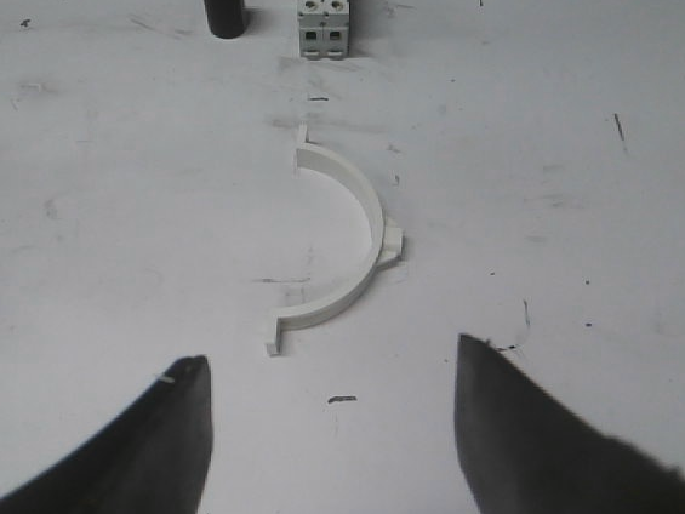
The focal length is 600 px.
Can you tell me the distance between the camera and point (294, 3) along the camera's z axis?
46.8cm

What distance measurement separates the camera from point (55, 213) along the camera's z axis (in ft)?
1.230

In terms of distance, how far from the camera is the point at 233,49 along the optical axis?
444mm

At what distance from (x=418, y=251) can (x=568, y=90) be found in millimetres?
175

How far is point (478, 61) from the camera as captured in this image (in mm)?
443

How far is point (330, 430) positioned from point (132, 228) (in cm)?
17.4

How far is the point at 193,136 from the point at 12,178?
119 mm

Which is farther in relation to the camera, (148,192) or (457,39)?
(457,39)

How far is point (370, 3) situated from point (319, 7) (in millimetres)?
81

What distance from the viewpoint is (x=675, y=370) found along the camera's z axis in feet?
1.110

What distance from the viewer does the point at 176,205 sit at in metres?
0.381

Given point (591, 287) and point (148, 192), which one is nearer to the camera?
point (591, 287)

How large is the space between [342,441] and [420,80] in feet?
0.851

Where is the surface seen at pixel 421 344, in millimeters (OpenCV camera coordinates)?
(44, 50, 342)

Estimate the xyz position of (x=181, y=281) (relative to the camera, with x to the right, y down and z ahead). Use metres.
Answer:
(-0.096, 0.015, 0.356)

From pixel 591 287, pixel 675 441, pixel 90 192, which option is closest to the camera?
pixel 675 441

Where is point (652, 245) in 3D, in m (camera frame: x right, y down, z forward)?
(0.190, -0.007, 0.374)

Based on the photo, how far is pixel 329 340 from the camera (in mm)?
342

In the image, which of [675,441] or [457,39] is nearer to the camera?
[675,441]

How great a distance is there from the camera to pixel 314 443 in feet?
1.037

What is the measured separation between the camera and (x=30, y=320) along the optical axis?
343 millimetres

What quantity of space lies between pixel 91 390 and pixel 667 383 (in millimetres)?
312

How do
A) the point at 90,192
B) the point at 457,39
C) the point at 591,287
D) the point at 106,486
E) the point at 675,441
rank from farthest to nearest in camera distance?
the point at 457,39
the point at 90,192
the point at 591,287
the point at 675,441
the point at 106,486
